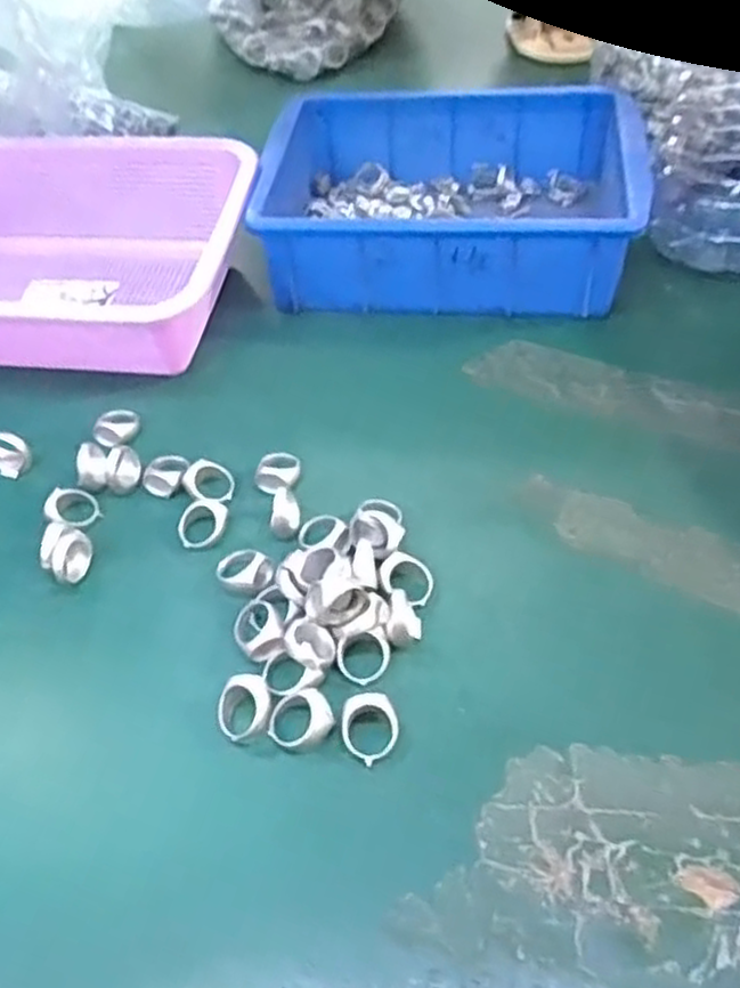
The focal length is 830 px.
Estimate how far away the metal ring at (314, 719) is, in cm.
36.1
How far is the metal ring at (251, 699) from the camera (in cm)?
36.6
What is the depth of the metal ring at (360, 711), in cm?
35.7
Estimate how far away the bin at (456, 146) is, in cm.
57.2
